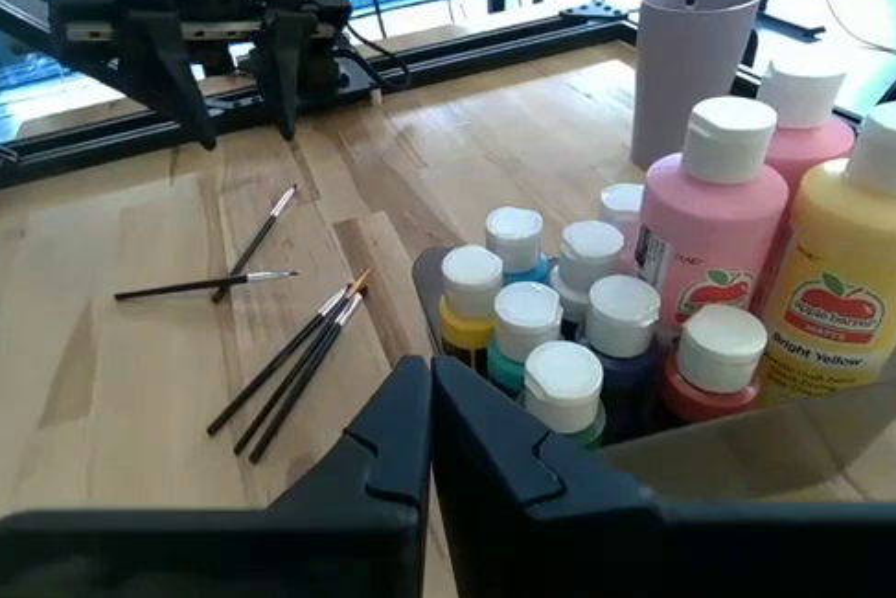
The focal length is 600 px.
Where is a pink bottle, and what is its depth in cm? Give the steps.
Location: (718, 194)
Edges: (663, 341), (747, 99)
Apparent size = √((747 - 663)² + (341 - 99)²) = 256 px
Actual size ≈ 10.1 cm
Depth = focal length · actual size / apparent size = 600 · 10.1 / 256 = 23.7 cm
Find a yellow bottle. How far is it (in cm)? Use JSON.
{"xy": [873, 245], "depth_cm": 20.2}
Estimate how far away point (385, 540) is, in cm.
3.4
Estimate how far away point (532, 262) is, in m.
0.287
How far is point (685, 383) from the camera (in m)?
0.237
